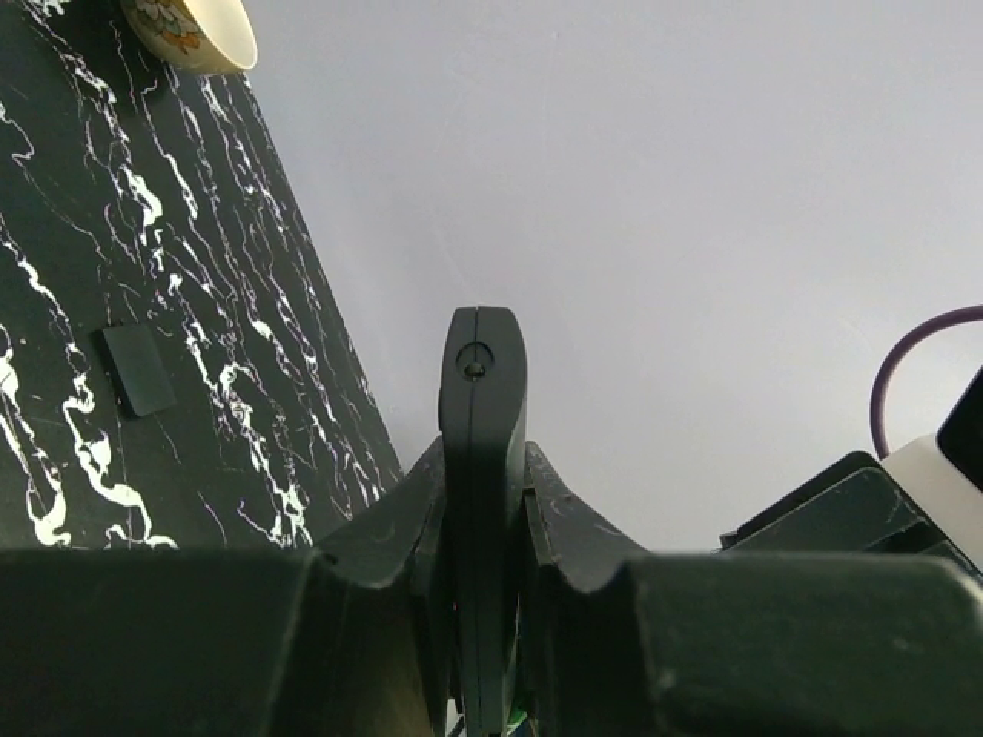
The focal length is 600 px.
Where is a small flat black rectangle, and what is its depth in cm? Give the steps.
Location: (139, 370)
Opposite edges: (117, 326), (151, 413)
Apparent size = √((151 - 117)² + (413 - 326)²) = 93 px
True size ≈ 5.6 cm
Depth = focal length × true size / apparent size = 600 × 5.6 / 93 = 36.1 cm
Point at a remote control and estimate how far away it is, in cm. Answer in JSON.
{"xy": [483, 446], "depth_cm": 8.7}
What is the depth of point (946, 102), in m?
0.63
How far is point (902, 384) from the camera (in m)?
0.71
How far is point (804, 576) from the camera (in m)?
0.03
